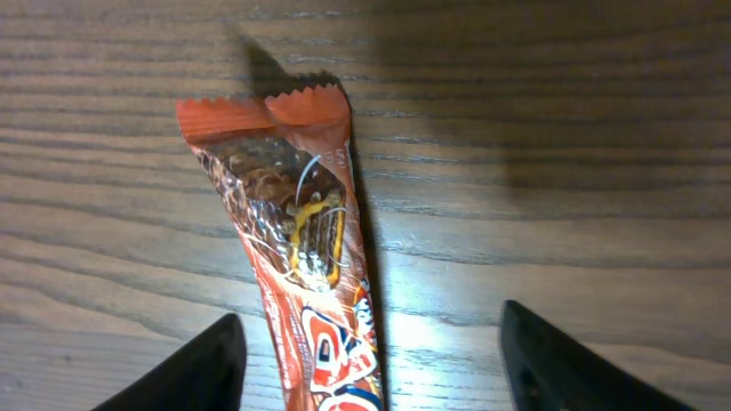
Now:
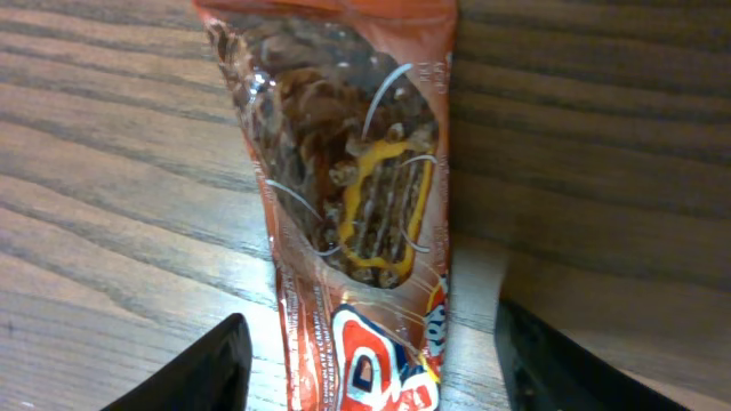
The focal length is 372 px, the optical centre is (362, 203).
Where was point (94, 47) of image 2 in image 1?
[117, 152]
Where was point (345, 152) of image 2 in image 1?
[286, 214]
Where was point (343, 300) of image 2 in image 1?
[304, 304]
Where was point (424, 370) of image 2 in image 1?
[362, 342]
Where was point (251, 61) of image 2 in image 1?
[224, 170]
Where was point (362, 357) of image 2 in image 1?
[323, 340]
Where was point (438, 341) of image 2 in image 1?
[367, 322]
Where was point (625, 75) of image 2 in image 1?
[459, 140]
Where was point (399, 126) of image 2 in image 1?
[317, 193]
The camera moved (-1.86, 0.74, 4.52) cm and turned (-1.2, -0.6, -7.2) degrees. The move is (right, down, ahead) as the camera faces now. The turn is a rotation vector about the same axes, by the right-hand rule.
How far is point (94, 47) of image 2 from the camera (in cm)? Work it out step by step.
In image 1: (117, 152)
Lens distortion: small
Without the rotation = (117, 152) rotated by (1.2, 0.6, 7.2) degrees = (130, 114)
Disparity in y = 114 - 47 = 67 px
Pixels from centre = 114 - 203 = -89 px
Depth = (focal length * move down - pixels from centre * move ahead) / disparity = (372 * 0.74 - (-89) * 4.52) / 67 = (275.28 - (-402.28)) / 67 = 677.56 / 67 = 10.1 cm
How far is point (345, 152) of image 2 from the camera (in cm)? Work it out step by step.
In image 1: (286, 214)
Lens distortion: small
Without the rotation = (286, 214) rotated by (1.2, 0.6, 7.2) degrees = (290, 197)
Disparity in x = 290 - 345 = -55 px
Pixels from centre = 290 - 362 = -72 px
Depth = (focal length * move right - pixels from centre * move ahead) / disparity = (372 * (-1.86) - (-72) * 4.52) / (-55) = (-691.92 - (-325.44)) / (-55) = -366.48 / (-55) = 6.7 cm
